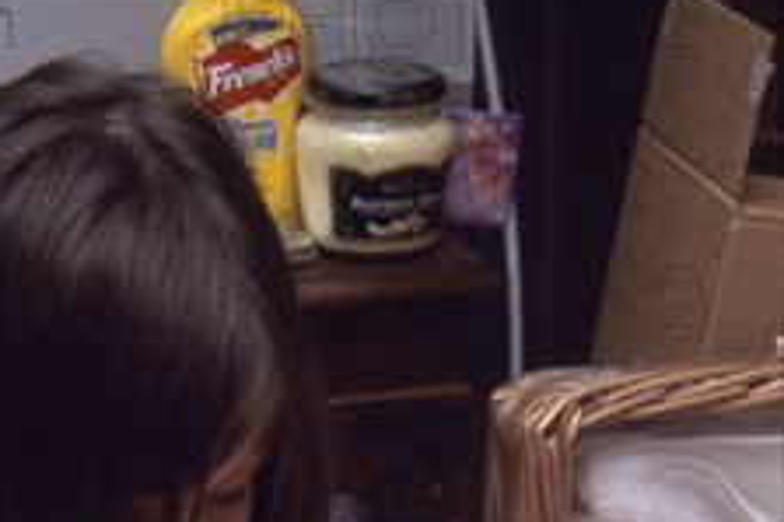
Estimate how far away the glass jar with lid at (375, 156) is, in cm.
247.7
